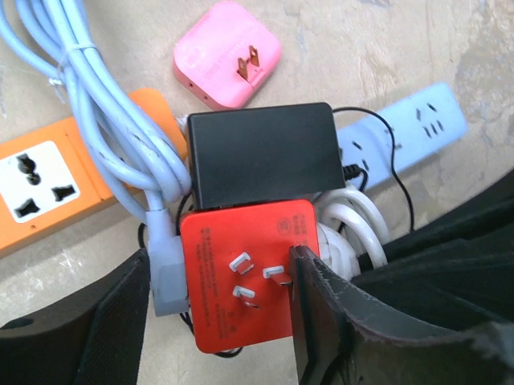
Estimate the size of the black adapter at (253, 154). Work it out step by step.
True size ≈ 7.1 cm
Endpoints: (191, 162), (337, 144)
Size in the image = sqrt((337 - 191)^2 + (162 - 144)^2) = 147 px
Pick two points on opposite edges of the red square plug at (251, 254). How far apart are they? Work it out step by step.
True size ≈ 5.8 cm
Endpoints: (245, 207), (263, 341)
Size in the image = sqrt((263 - 245)^2 + (341 - 207)^2) = 135 px
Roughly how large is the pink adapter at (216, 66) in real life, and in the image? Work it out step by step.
True size ≈ 6.6 cm
Endpoints: (194, 93), (257, 20)
Size in the image = sqrt((257 - 194)^2 + (93 - 20)^2) = 96 px
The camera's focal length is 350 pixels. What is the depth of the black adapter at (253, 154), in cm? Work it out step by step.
Depth = focal length * true size / size in the image = 350 * 7.1 / 147 = 16.9 cm
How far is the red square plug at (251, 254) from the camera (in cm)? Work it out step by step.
Depth = focal length * true size / size in the image = 350 * 5.8 / 135 = 15.0 cm
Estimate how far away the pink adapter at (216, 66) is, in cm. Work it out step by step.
Depth = focal length * true size / size in the image = 350 * 6.6 / 96 = 24.1 cm
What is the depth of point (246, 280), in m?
0.146
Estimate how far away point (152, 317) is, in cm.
21.3
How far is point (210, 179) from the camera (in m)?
0.150
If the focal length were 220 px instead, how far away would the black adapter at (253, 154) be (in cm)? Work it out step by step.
Depth = focal length * true size / size in the image = 220 * 7.1 / 147 = 10.6 cm
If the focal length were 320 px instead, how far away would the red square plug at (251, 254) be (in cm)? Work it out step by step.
Depth = focal length * true size / size in the image = 320 * 5.8 / 135 = 13.7 cm
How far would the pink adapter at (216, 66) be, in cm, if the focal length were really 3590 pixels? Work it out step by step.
Depth = focal length * true size / size in the image = 3590 * 6.6 / 96 = 246.8 cm
